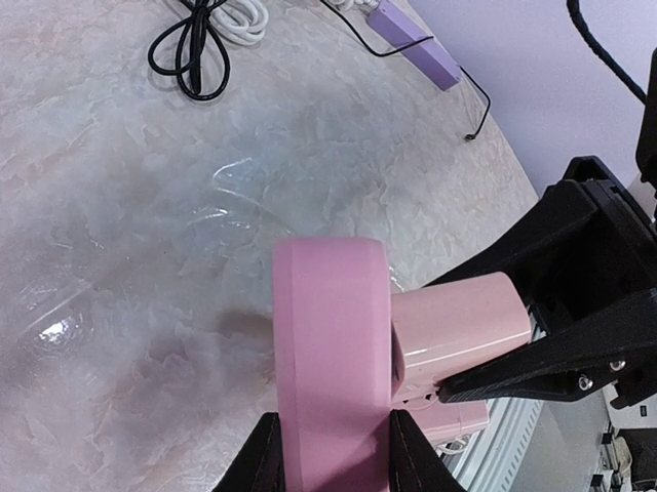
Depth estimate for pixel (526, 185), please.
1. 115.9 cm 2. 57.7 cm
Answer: 2
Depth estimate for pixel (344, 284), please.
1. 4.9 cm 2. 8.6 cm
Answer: 2
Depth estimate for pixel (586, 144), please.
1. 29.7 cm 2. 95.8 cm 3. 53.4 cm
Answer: 3
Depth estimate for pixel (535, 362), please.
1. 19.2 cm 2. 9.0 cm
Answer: 2
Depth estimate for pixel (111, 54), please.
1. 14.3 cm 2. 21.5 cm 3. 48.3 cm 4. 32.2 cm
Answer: 2
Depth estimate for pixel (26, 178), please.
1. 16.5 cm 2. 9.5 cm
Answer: 1
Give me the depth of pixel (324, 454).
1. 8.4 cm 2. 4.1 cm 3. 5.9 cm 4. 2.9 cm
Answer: 1
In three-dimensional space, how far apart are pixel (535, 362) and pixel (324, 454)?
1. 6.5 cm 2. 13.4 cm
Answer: 1
